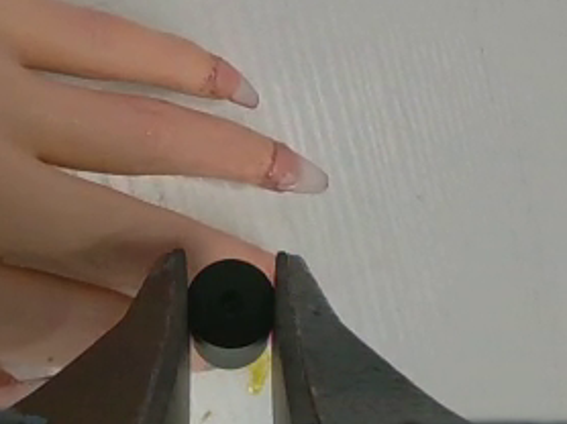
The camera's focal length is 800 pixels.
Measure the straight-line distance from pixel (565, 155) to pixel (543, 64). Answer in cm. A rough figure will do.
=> 3 cm
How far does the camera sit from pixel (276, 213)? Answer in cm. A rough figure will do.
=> It's about 21 cm away.
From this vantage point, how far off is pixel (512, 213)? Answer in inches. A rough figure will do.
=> I'd estimate 10 in.
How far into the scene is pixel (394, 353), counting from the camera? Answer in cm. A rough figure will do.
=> That's 23 cm.
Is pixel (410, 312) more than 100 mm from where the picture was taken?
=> yes
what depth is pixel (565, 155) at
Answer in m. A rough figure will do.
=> Its depth is about 0.27 m.
